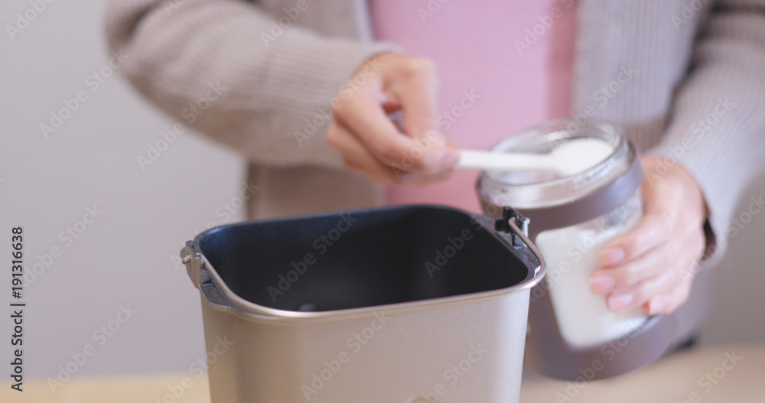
Q1. Guess the length of the glass jar at (576, 251). No need to be exact. Tell me briefly.
A1. Along its longest axis, the glass jar at (576, 251) measures 0.16 m.

